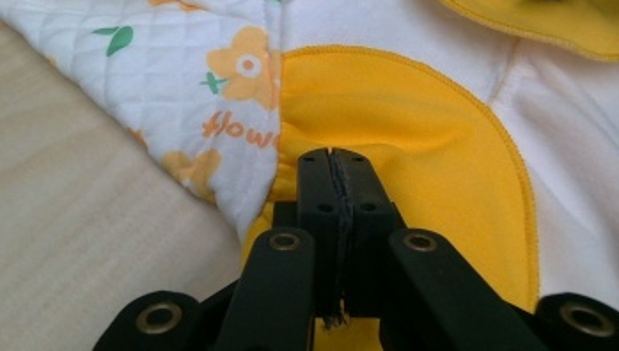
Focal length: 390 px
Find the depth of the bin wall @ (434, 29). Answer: No bin wall in view, so I can't say.
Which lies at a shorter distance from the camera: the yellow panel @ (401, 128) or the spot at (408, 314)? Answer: Should be the spot at (408, 314).
